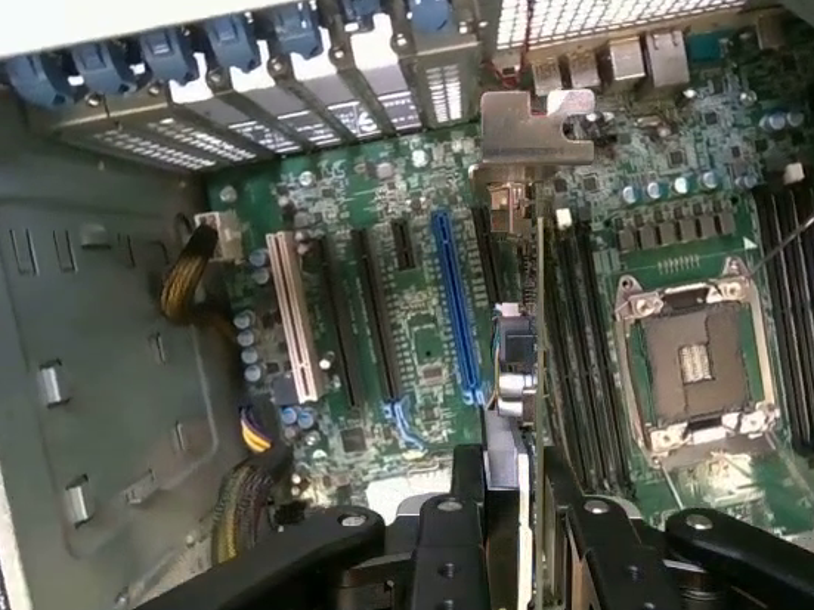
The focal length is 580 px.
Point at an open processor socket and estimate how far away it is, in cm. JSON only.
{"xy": [696, 359], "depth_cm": 29.9}
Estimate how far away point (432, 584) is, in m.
0.080
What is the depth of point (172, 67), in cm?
17.5
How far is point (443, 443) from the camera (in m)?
0.302
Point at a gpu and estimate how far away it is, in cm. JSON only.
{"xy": [511, 359], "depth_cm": 14.6}
